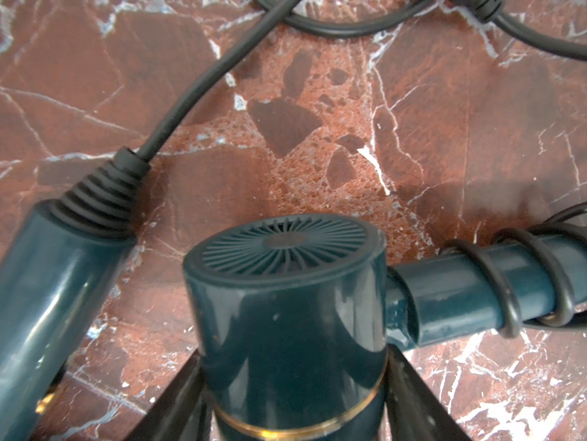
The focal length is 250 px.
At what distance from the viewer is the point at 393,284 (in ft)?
0.298

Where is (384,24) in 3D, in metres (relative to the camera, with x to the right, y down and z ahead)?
(0.040, -0.081, 0.106)

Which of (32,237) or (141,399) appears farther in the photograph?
(141,399)

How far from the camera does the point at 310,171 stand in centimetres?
11.7

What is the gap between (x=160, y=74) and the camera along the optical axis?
0.103m

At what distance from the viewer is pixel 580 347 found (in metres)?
0.160

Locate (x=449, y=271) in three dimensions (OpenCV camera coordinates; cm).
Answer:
(6.1, 1.8, 9.3)

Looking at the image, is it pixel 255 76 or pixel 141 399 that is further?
pixel 141 399

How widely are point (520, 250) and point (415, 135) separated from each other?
0.065m

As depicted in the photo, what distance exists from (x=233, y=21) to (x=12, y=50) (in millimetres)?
83

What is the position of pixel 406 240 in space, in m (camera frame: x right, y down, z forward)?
(0.061, 0.010, 0.130)

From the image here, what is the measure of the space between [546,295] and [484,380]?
0.097 meters

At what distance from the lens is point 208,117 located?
0.108 m

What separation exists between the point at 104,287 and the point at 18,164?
61mm

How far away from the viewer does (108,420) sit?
0.430ft

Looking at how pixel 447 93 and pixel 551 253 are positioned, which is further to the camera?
pixel 447 93

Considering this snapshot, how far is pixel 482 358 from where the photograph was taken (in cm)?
15.2

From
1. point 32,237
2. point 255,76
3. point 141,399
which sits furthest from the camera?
point 141,399

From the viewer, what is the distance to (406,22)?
0.109m

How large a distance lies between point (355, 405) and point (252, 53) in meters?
0.126

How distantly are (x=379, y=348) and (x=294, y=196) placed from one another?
0.229 feet

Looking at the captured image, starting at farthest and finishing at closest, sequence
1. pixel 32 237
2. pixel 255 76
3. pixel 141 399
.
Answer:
pixel 141 399
pixel 255 76
pixel 32 237

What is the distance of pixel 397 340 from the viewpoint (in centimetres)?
9.0
